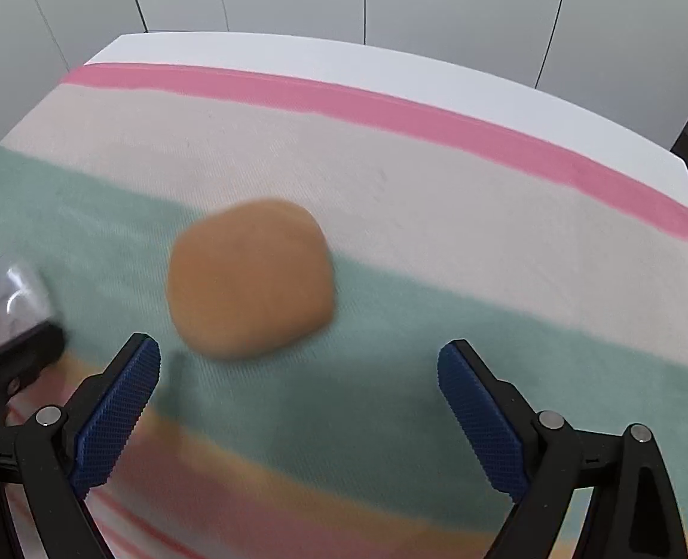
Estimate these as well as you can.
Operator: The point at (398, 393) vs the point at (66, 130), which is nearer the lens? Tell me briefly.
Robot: The point at (398, 393), it seems.
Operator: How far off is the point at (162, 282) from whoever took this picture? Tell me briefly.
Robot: The camera is 13.9 cm from the point at (162, 282).
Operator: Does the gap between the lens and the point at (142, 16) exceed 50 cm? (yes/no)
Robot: Yes
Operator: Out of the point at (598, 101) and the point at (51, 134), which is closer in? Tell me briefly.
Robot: The point at (51, 134), it seems.
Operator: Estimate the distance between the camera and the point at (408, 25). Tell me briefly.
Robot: The camera is 74.4 cm from the point at (408, 25).
